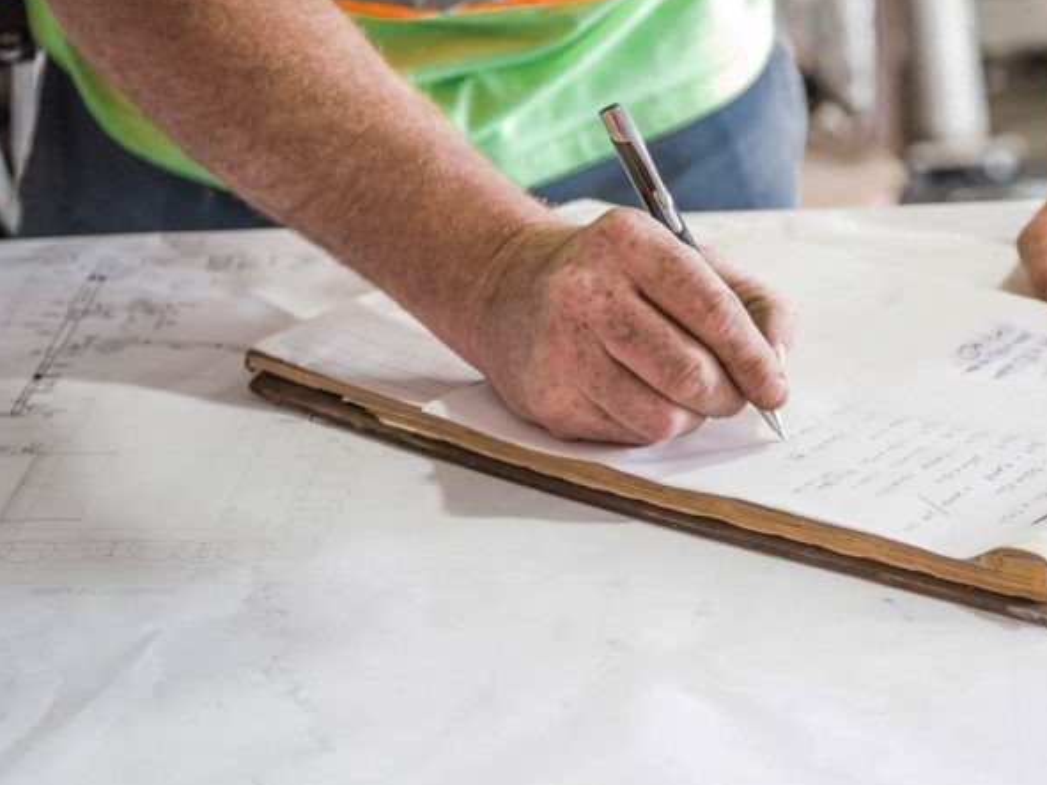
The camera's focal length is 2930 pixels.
Q1. What's the z-distance of the handwritten note paper at <877, 403> from the camera, in m? Reply in plain English.
A1. Roughly 0.973 metres.

Q2. how far away is the black ballpoint pen at <654, 194> from the camera in this shot
Give it in m. Reply in plain English.
A2. Its depth is about 1.000 metres.

